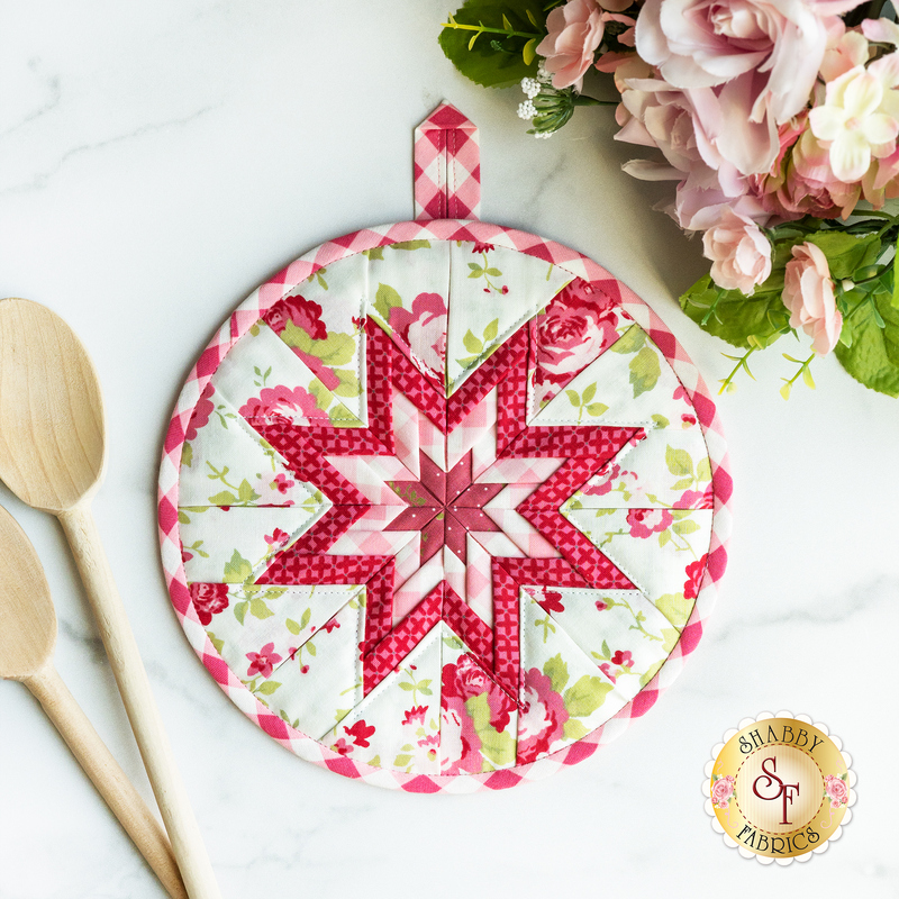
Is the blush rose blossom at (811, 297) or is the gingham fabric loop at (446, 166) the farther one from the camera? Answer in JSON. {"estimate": "gingham fabric loop"}
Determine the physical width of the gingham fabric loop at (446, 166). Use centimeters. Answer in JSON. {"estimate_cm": 2.6}
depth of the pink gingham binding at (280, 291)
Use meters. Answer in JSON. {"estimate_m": 0.383}
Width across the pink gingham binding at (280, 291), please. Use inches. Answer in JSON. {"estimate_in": 9.0}
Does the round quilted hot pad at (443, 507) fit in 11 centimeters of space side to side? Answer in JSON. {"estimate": false}
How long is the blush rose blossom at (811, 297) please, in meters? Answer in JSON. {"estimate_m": 0.039}
